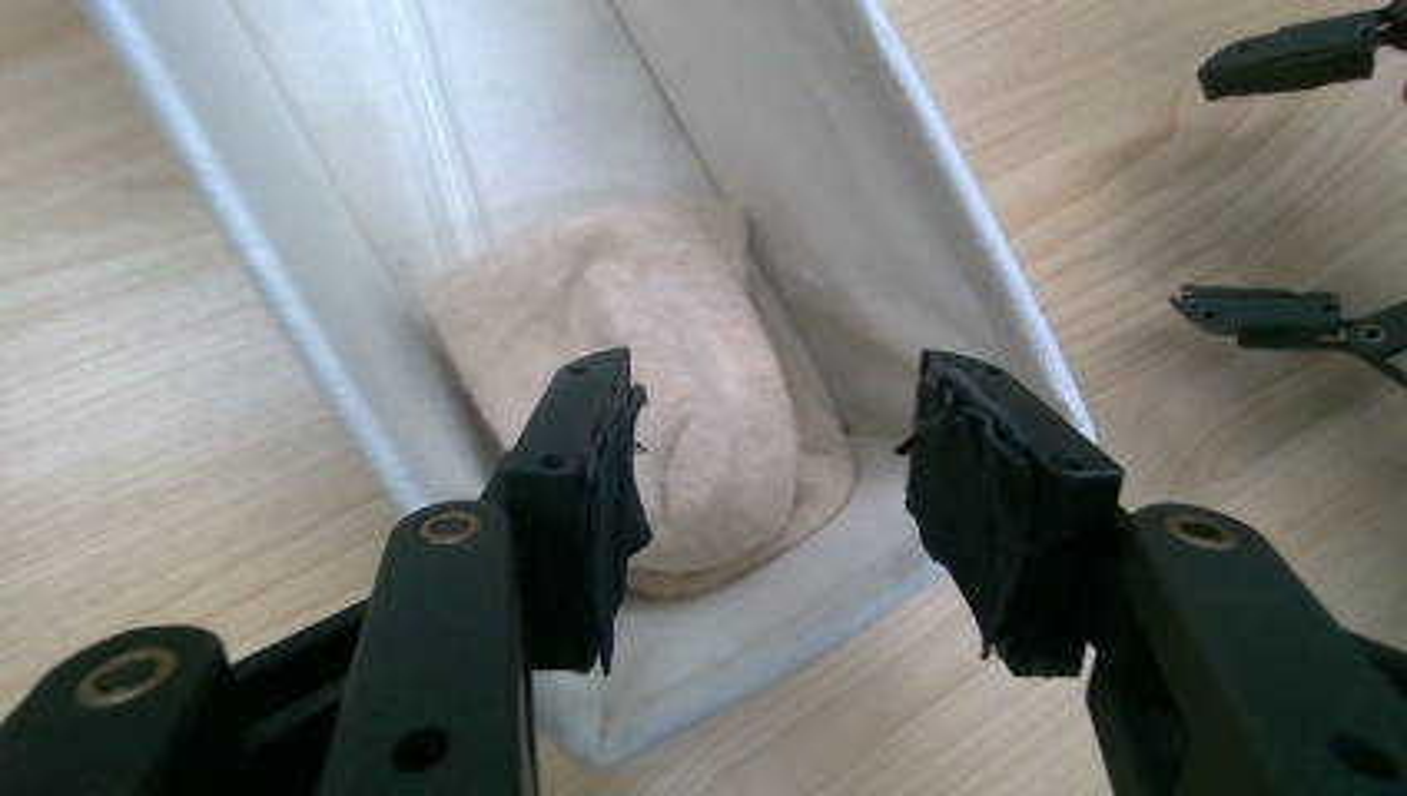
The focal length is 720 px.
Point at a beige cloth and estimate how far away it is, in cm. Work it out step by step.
Pixel: (622, 276)
Opposite edges: (565, 222), (734, 575)
Span in pixels = √((734 − 565)² + (575 − 222)²) = 391 px
Real span ≈ 9.3 cm
Distance = focal length × real span ÷ span in pixels = 720 × 9.3 ÷ 391 = 17.1 cm
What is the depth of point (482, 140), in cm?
19.7
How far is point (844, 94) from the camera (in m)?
0.137
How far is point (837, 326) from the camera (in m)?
0.182
